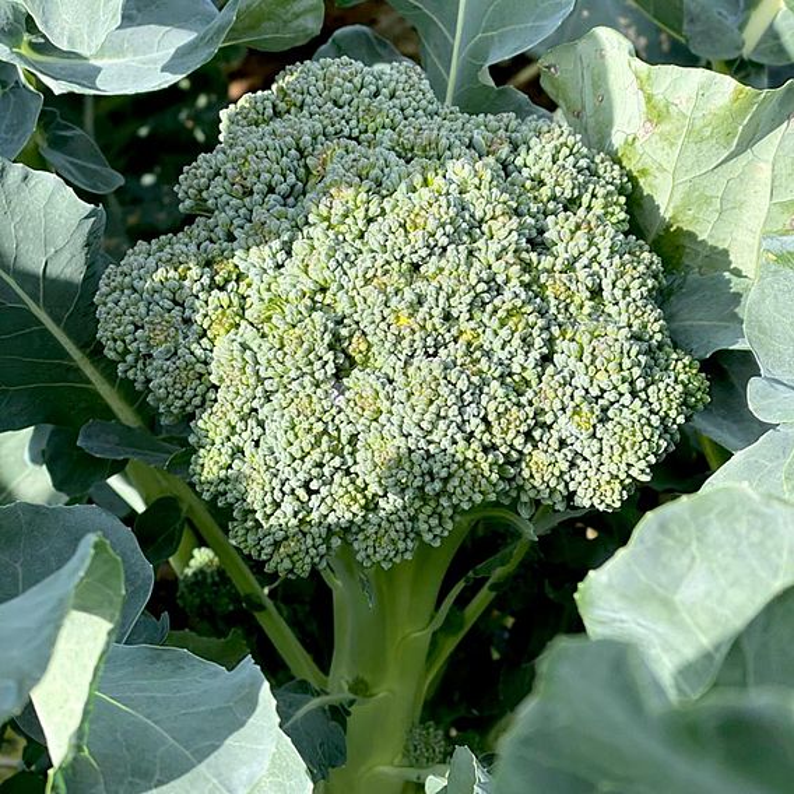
the point at (526, 241) camera range (mm) = 502
more distant of the large broccoli leaf @ (183, 733) / the green leaf @ (125, 443) = green leaf
distance from camera to the broccoli floret @ (399, 319) (mm) = 488
sensor-to-broccoli stem @ (394, 649) distance (mm) = 541
estimated 3D distance, the green leaf @ (125, 443) to the broccoli floret @ (399, 319) (mm) = 94
